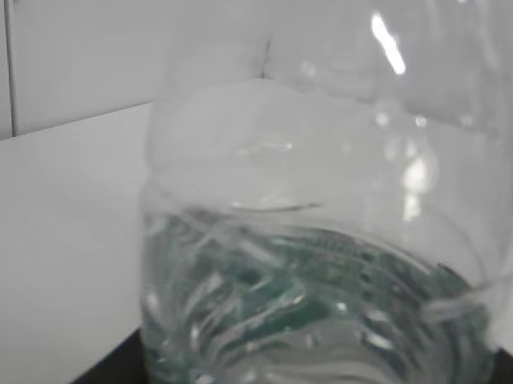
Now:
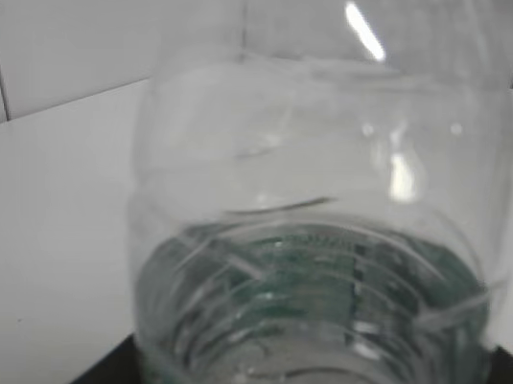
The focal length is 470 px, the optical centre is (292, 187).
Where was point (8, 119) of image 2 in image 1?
[14, 135]
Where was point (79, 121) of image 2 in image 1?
[97, 145]
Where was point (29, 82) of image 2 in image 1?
[42, 94]
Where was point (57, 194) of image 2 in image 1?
[78, 247]
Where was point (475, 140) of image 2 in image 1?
out of view
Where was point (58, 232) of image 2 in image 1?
[83, 305]
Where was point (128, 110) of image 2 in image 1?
[151, 137]
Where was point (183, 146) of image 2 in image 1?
[222, 191]
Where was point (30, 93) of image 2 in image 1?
[42, 106]
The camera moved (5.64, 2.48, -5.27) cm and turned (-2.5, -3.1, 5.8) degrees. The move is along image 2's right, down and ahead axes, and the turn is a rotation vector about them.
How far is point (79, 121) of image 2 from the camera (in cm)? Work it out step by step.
In image 1: (97, 145)
Lens distortion: small
With the camera's turn undone = (97, 145) rotated by (2.5, 3.1, -5.8) degrees = (121, 144)
Shift in x = 121 - 79 = 42 px
Pixels from centre = 121 - 292 = -171 px
Depth = (focal length * move right - pixels from centre * move ahead) / shift = (470 * 5.64 - (-171) * (-5.27)) / 42 = (2650.8 - 901.17) / 42 = 1749.63 / 42 = 41.7 cm
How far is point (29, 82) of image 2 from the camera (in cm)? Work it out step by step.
In image 1: (42, 94)
Lens distortion: small
With the camera's turn undone = (42, 94) rotated by (2.5, 3.1, -5.8) degrees = (63, 99)
Shift in x = 63 - 29 = 34 px
Pixels from centre = 63 - 292 = -229 px
Depth = (focal length * move right - pixels from centre * move ahead) / shift = (470 * 5.64 - (-229) * (-5.27)) / 34 = (2650.8 - 1206.83) / 34 = 1443.97 / 34 = 42.5 cm
